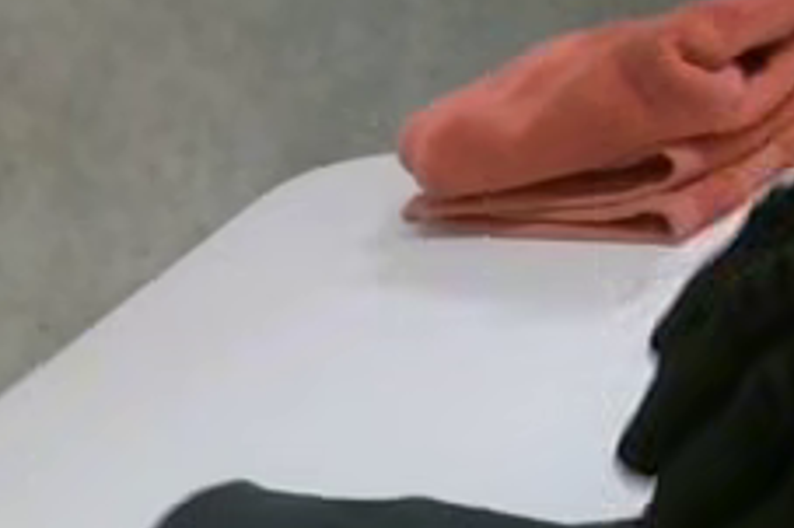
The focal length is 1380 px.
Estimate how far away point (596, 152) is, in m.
0.63
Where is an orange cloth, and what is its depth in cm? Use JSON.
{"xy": [648, 120], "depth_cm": 59.8}
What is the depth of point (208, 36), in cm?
95.3
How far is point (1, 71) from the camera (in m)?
0.83
